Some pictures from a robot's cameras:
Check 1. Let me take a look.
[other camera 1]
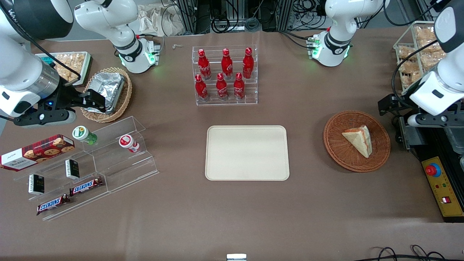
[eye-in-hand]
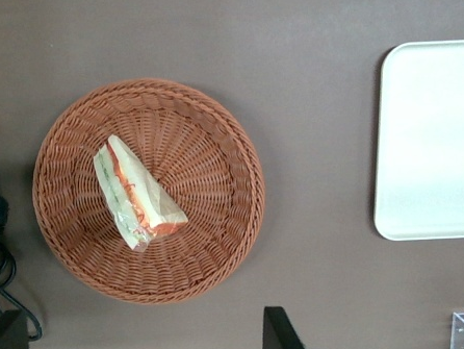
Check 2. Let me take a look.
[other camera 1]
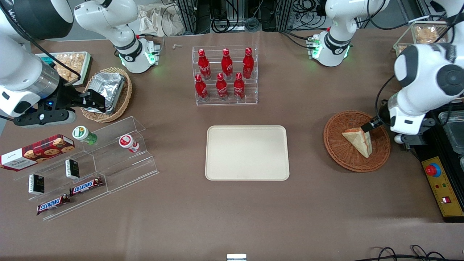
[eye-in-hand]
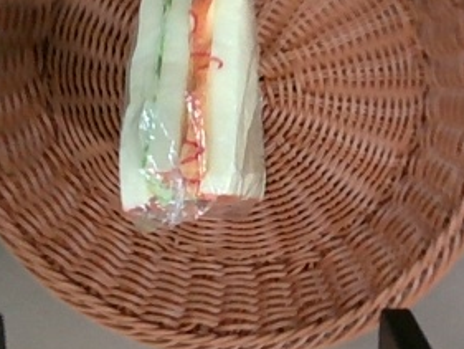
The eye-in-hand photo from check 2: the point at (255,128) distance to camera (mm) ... 302
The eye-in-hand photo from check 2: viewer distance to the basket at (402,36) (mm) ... 339
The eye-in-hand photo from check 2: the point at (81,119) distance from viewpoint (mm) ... 379
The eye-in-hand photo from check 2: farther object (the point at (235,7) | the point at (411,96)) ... point at (411,96)
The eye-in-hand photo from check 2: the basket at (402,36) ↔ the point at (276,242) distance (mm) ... 141
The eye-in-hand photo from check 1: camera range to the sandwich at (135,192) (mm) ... 457
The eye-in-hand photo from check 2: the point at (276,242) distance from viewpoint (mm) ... 389
